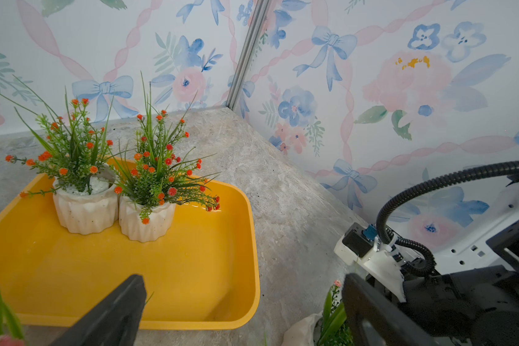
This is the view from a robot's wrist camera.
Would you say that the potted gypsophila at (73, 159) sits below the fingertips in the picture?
no

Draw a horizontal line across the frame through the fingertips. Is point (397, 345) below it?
yes

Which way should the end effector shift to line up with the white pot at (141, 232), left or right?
left

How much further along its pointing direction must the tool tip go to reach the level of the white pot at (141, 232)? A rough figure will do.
197 mm

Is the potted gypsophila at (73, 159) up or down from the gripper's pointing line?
down

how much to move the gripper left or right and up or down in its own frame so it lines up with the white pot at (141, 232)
172 mm to the left, then 161 mm down

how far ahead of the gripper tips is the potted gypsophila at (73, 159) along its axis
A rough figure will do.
195 mm

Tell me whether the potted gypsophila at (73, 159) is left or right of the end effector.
left

